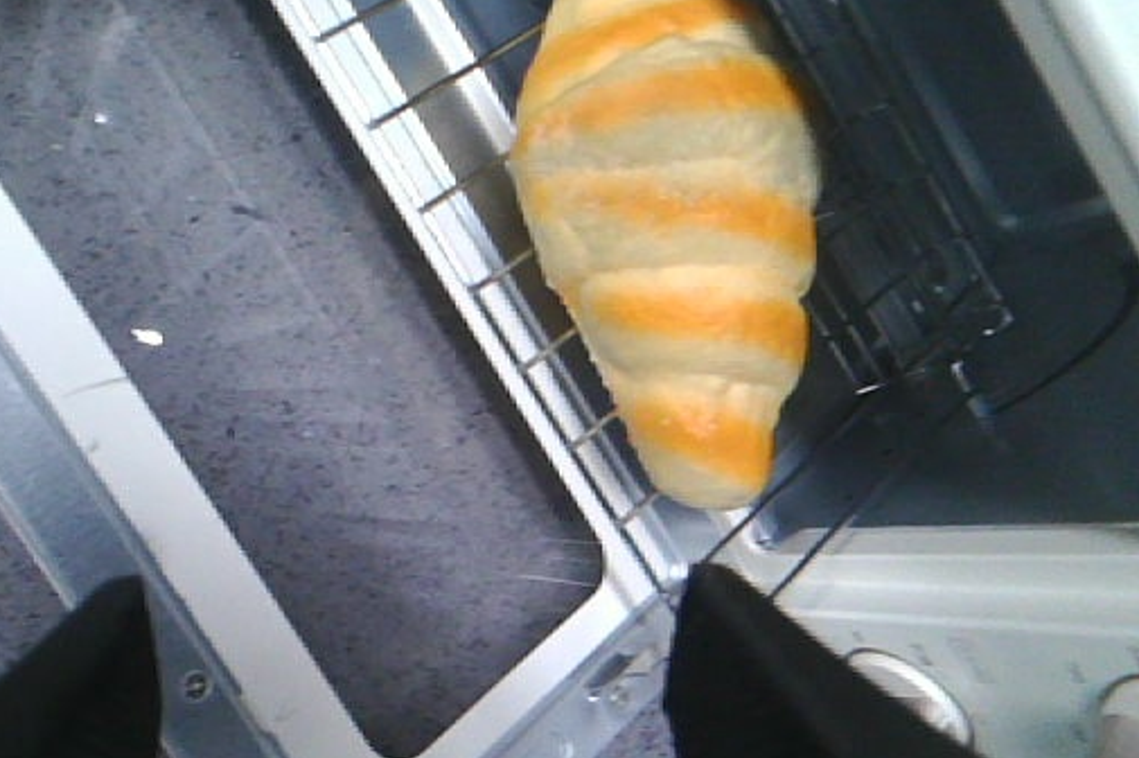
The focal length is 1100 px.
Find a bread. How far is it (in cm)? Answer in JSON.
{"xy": [661, 161], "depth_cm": 23.6}
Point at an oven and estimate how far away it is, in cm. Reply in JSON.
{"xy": [197, 269], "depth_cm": 30.7}
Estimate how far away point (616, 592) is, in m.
0.312
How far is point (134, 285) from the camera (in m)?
0.298
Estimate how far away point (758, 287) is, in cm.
24.4
